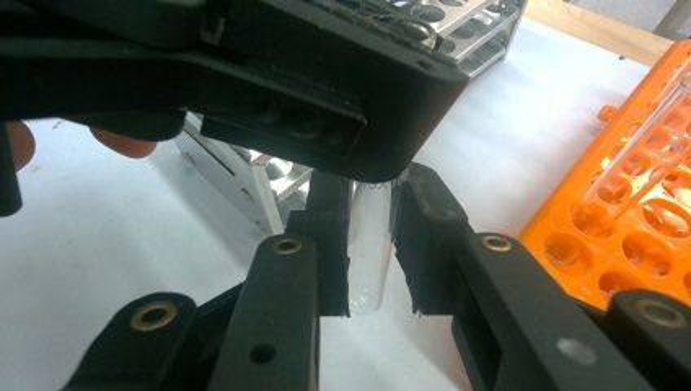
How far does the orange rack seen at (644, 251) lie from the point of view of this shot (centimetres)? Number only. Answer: 14
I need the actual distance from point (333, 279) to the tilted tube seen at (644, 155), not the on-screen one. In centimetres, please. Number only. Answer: 17
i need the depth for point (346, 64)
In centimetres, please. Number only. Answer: 5
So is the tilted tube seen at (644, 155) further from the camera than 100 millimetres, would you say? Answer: yes
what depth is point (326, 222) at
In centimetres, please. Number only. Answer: 8
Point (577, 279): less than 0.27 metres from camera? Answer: yes
